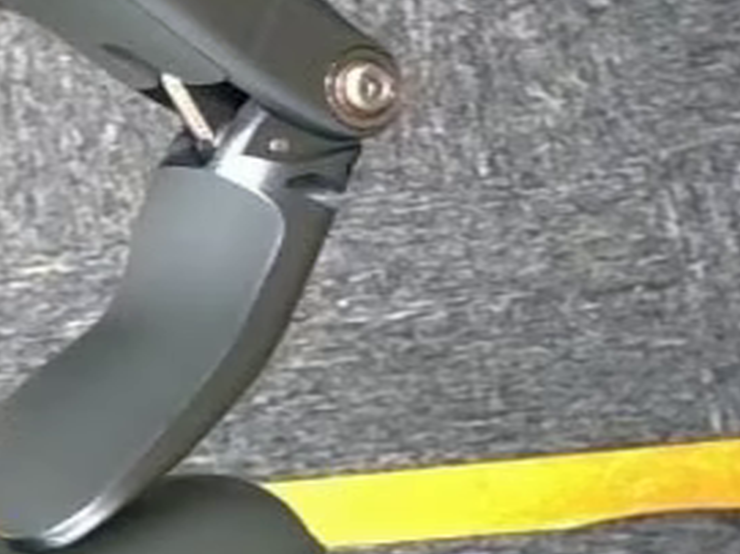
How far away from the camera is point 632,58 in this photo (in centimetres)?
64.7

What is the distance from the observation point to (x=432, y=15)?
2.205ft

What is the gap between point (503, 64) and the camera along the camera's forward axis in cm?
66.1

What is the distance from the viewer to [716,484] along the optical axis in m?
0.62

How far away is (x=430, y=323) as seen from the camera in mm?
660

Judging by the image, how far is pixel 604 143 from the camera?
0.65m

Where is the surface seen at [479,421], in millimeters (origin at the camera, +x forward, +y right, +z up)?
(647, 58, -78)

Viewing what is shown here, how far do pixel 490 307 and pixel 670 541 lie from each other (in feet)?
0.51

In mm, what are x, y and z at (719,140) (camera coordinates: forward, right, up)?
(635, 185, 73)

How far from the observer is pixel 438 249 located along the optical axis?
2.172 feet

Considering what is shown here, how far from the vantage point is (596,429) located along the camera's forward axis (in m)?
0.64

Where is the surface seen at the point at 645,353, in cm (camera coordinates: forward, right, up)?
(63.5, 14.6, -4.0)

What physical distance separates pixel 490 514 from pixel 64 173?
0.962 ft

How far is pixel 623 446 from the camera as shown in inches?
24.92

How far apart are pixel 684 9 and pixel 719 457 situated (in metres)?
0.24
